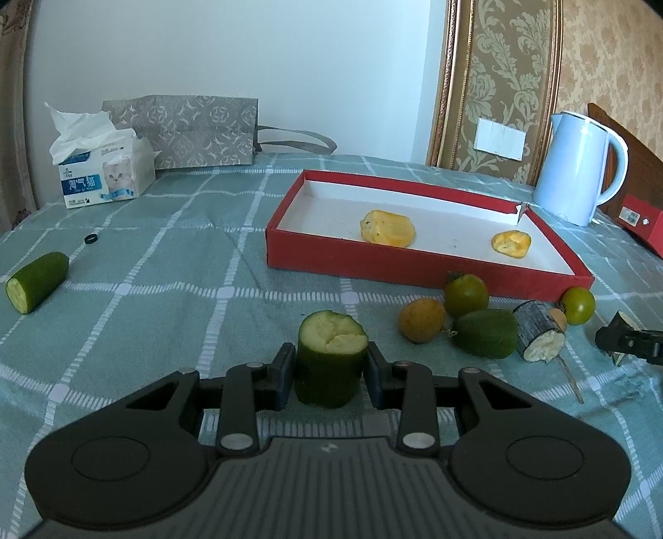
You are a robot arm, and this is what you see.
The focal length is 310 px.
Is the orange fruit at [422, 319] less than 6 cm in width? yes
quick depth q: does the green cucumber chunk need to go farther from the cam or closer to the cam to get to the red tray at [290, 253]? farther
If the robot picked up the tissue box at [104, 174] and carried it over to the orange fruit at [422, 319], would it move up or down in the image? down
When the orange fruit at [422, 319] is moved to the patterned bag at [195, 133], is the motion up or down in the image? up
